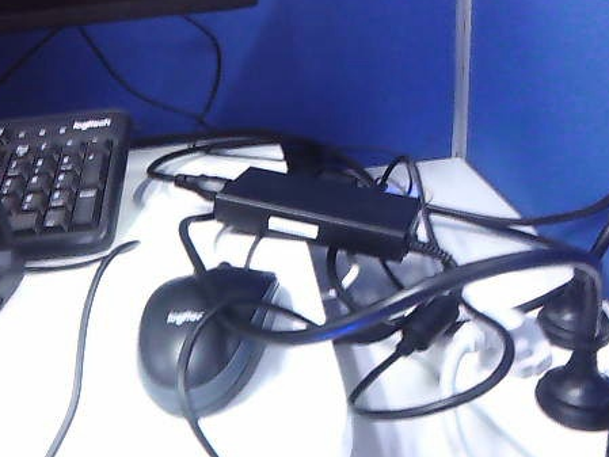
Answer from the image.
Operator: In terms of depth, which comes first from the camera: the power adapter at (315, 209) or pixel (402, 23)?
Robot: the power adapter at (315, 209)
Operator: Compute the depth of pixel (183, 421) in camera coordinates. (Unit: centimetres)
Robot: about 26.0 centimetres
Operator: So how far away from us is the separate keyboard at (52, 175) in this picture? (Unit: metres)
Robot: about 0.448 metres
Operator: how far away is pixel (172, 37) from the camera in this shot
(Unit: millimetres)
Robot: about 594 millimetres
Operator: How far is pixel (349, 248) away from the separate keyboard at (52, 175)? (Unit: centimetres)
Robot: about 22.6 centimetres
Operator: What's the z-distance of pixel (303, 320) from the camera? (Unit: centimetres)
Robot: about 28.6 centimetres
